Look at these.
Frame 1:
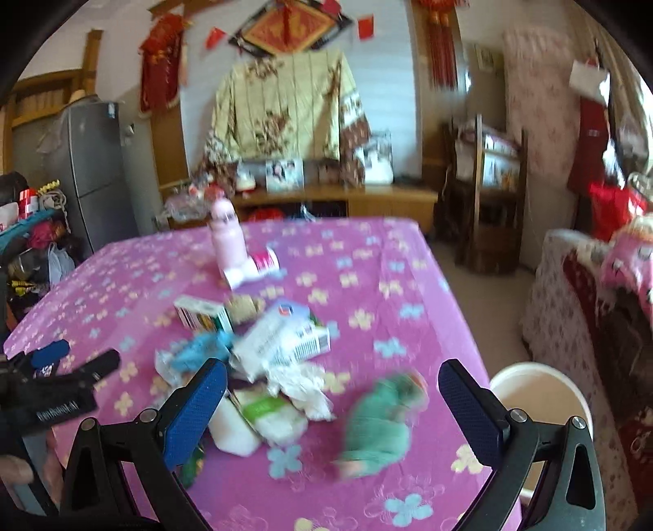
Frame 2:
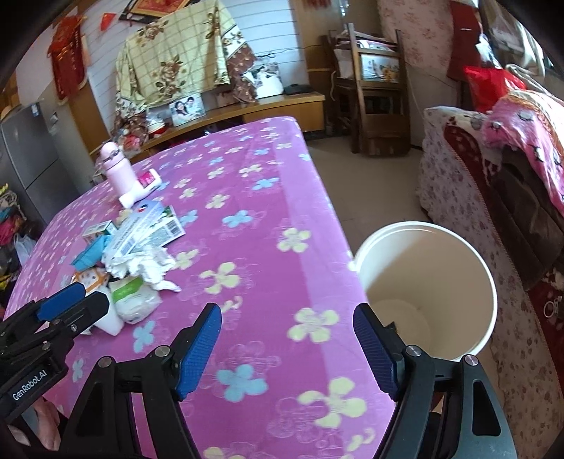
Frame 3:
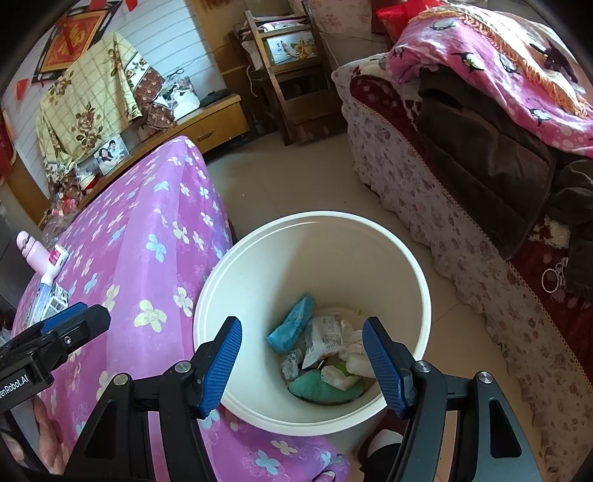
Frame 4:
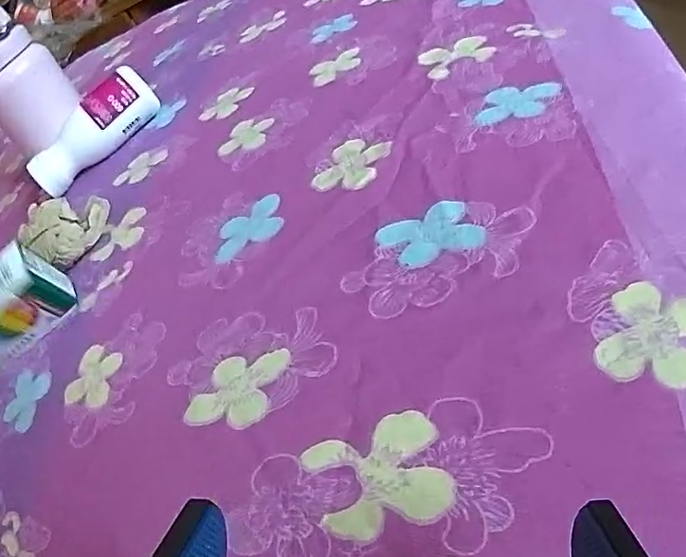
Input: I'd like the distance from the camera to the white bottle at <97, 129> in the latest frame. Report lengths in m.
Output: 0.40
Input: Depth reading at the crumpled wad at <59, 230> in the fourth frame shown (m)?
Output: 0.31
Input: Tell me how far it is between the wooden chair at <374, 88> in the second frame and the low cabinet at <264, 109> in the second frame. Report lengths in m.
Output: 0.71
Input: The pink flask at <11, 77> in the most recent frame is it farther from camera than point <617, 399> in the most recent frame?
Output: Yep.
